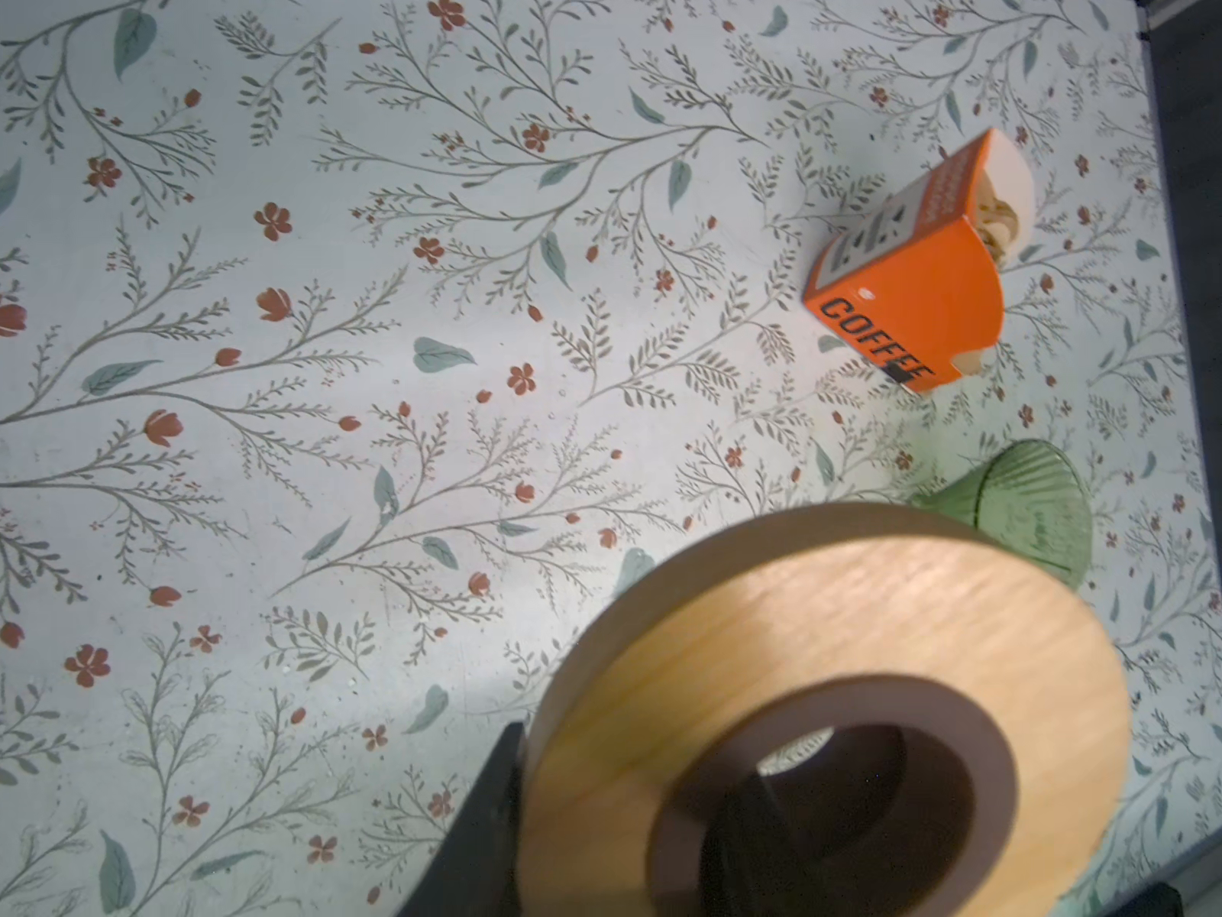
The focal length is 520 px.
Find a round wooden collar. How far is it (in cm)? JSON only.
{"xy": [851, 616], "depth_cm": 6.9}
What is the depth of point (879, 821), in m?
0.095
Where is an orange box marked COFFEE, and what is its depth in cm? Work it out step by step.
Location: (906, 281)
Edges: (888, 198), (998, 335)
Apparent span = sqrt((998 - 888)**2 + (335 - 198)**2) = 176 px
Actual span ~ 9.5 cm
Depth = focal length * actual span / apparent span = 520 * 9.5 / 176 = 28.1 cm
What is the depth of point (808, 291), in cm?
34.7
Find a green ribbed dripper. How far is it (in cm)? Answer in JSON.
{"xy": [1023, 498], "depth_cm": 33.3}
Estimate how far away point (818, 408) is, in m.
0.354
